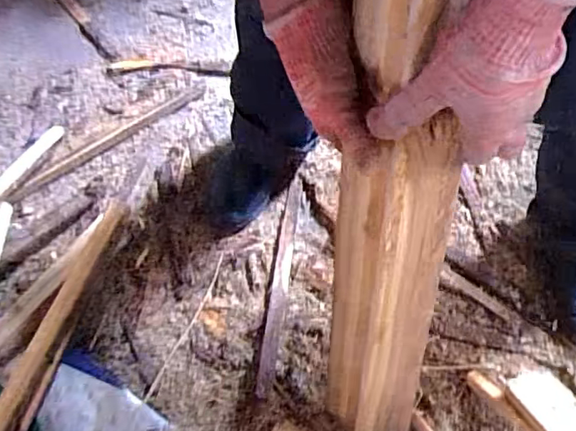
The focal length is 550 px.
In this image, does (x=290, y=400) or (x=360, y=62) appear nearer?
(x=360, y=62)

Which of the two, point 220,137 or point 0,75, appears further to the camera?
point 0,75

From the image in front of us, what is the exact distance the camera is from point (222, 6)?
990 millimetres

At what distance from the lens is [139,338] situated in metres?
0.703

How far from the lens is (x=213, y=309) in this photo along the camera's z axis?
0.706 metres

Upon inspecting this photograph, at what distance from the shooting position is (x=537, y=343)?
645 millimetres

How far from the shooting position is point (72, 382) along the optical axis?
0.634m

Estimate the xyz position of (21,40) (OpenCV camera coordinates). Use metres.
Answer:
(-0.441, -0.290, 0.991)

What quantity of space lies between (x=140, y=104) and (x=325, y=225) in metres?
0.360

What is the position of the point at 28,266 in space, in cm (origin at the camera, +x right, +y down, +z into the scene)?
(-34.0, 7.1, 75.5)

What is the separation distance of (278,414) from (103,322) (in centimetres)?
25.5

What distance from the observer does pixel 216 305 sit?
709 millimetres

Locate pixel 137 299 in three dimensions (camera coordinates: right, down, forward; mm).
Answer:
(-193, 111, 725)

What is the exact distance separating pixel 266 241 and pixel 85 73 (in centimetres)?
43.3

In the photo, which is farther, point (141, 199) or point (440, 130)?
point (141, 199)

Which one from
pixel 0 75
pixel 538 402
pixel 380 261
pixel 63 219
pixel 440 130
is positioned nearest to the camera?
pixel 440 130

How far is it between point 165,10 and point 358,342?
73.0cm

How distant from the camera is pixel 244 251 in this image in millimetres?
747

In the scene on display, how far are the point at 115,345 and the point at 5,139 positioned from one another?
38.8 cm

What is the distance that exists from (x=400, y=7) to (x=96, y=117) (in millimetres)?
634

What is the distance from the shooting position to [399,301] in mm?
460

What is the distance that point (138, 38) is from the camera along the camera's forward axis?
96.9 cm

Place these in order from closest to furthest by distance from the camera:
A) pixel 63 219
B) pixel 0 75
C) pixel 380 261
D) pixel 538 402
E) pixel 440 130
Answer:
pixel 440 130
pixel 380 261
pixel 538 402
pixel 63 219
pixel 0 75
